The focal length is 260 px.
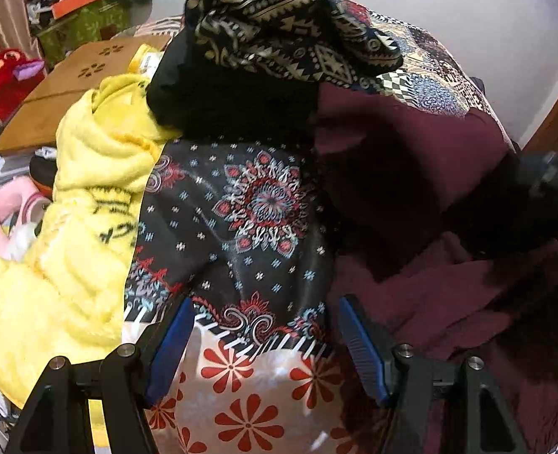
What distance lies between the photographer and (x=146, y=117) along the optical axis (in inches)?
8.98

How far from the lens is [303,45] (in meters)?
0.174

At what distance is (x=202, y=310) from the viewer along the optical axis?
160 millimetres

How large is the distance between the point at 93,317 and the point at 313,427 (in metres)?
0.148

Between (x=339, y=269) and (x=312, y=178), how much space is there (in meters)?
0.113

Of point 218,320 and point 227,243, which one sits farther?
point 227,243

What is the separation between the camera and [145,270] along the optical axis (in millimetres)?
142

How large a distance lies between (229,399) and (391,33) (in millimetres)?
865

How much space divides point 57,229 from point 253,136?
0.704 feet

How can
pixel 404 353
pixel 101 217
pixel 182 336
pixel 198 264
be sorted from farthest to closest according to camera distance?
pixel 101 217 > pixel 198 264 > pixel 182 336 > pixel 404 353

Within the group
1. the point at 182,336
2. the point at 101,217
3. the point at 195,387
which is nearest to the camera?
the point at 182,336

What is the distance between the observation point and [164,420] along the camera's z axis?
11.9cm

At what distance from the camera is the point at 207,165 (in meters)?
0.217

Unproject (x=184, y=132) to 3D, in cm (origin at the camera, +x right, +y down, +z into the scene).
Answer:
(-9.7, -9.9, 24.3)

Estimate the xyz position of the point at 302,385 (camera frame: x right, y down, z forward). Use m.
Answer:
(0.014, 0.089, 0.125)

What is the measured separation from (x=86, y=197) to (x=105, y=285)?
0.118 m

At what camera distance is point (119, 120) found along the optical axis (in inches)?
8.89

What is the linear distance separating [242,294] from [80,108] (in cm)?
36.4

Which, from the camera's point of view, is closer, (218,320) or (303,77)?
(218,320)

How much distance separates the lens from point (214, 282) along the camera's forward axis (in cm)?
17.8

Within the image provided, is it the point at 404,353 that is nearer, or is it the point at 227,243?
the point at 404,353

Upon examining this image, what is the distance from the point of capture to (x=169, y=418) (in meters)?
0.119

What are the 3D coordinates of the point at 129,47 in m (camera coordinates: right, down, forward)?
(-0.399, -0.496, 0.487)
